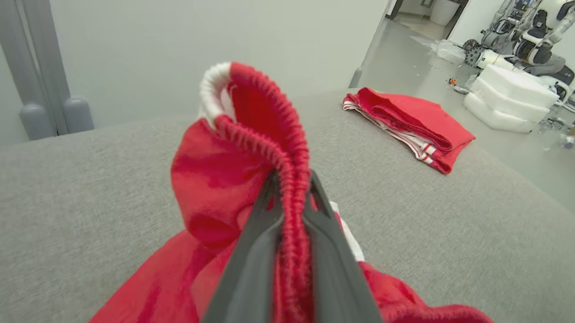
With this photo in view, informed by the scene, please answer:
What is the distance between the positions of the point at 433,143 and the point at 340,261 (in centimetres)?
37.1

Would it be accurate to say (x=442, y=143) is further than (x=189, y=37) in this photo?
No

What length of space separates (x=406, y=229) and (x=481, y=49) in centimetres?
332.5

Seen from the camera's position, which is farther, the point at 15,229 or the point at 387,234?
the point at 387,234

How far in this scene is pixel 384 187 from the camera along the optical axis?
30.6cm

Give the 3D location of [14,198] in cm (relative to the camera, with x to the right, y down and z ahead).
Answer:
(-20.4, 2.7, 18.9)

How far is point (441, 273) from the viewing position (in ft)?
0.78

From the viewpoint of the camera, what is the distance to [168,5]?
0.51 metres

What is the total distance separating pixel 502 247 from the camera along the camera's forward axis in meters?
0.29

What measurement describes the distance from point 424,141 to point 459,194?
8.9cm

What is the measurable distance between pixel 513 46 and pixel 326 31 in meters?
2.25

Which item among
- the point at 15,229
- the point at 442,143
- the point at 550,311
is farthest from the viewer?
the point at 442,143

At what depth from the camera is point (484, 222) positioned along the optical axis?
311mm

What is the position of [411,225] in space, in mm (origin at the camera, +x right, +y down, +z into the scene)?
(124, 64, 270)

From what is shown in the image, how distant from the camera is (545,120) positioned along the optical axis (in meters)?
2.11

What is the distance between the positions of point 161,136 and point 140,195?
92 mm

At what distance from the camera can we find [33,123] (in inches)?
18.50

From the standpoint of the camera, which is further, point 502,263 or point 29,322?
point 502,263

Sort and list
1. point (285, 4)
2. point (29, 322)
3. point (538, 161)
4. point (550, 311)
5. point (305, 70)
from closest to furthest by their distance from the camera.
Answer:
point (29, 322) < point (550, 311) < point (285, 4) < point (305, 70) < point (538, 161)

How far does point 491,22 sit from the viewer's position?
9.568 feet

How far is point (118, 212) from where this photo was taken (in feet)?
0.66

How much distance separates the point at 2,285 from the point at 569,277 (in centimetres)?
51.0

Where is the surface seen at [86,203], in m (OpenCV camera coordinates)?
(-0.153, 0.032, 0.200)
